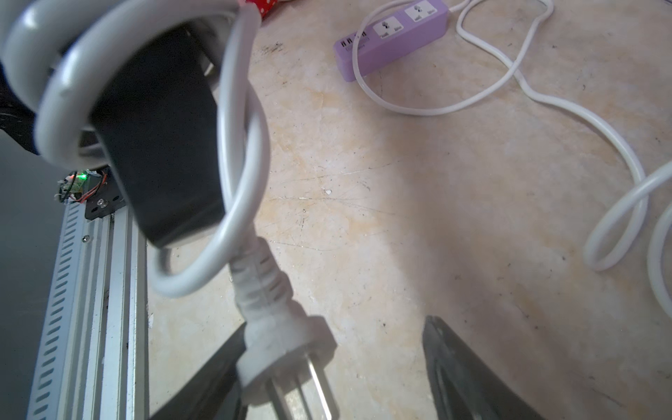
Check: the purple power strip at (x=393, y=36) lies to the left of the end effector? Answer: No.
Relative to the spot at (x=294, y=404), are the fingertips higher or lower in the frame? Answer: In the frame, the fingertips appear higher than the spot at (x=294, y=404).
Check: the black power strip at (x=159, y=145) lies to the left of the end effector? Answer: Yes.
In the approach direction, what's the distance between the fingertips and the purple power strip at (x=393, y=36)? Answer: The purple power strip at (x=393, y=36): 32.4 cm.
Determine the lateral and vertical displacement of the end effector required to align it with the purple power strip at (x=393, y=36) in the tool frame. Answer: Move 7.2 cm to the right and 13.8 cm up.
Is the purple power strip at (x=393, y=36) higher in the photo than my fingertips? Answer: Yes.
